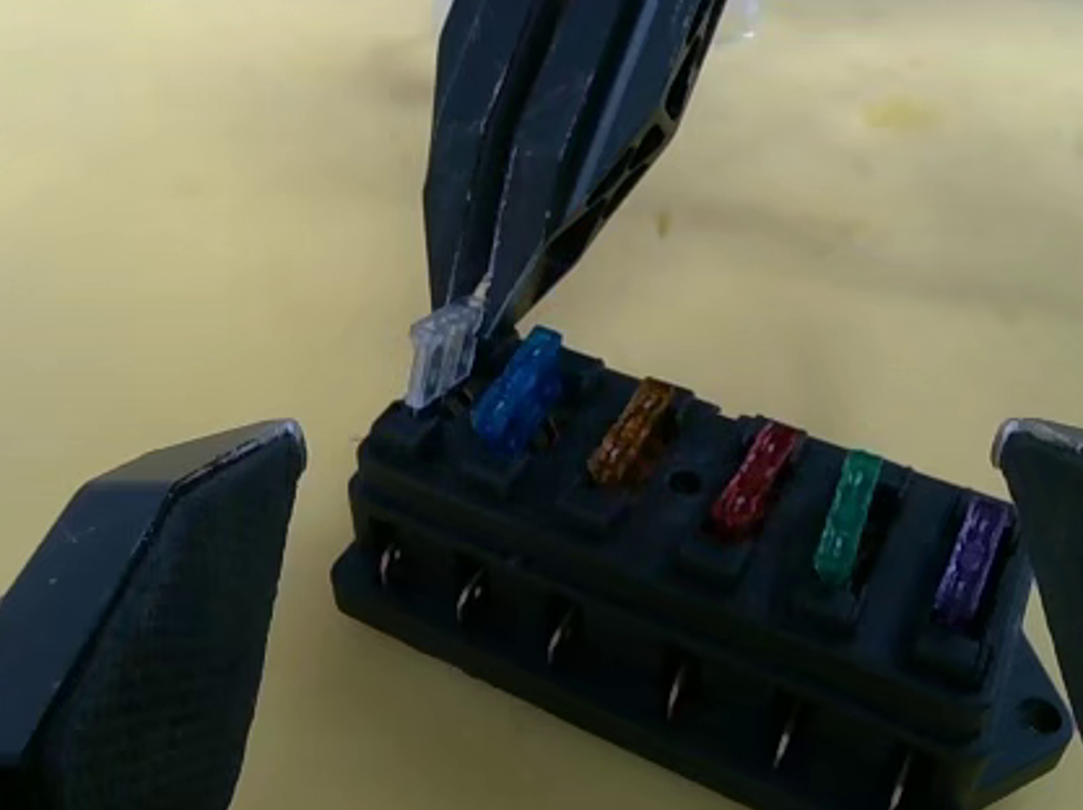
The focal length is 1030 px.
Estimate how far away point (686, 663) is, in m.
0.138
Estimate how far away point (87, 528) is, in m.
0.071
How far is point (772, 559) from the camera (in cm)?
13.4
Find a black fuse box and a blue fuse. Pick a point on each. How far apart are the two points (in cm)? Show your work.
Black fuse box: at (847, 715), depth: about 12.6 cm
Blue fuse: at (518, 401), depth: about 14.5 cm
Offset across the image: about 5.6 cm
Depth offset = 14.5 - 12.6 = 1.9 cm
Straight-line distance = sqrt(offset across the image^2 + depth offset^2) = sqrt(5.6^2 + 1.9^2) = 5.9 cm
